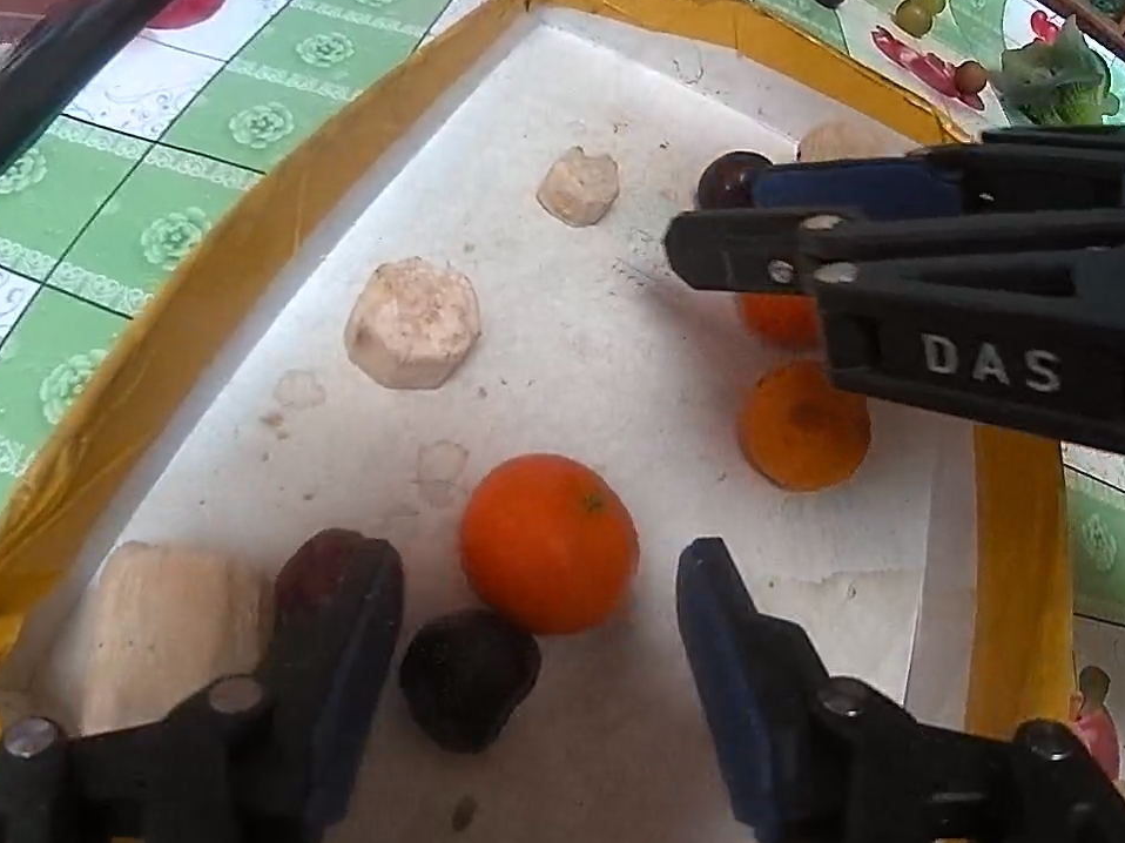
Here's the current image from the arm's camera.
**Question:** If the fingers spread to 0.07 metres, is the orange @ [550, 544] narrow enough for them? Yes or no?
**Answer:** Yes

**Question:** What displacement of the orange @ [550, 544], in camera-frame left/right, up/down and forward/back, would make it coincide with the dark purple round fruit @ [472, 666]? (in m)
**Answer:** Left by 0.013 metres, down by 0.021 metres and back by 0.007 metres

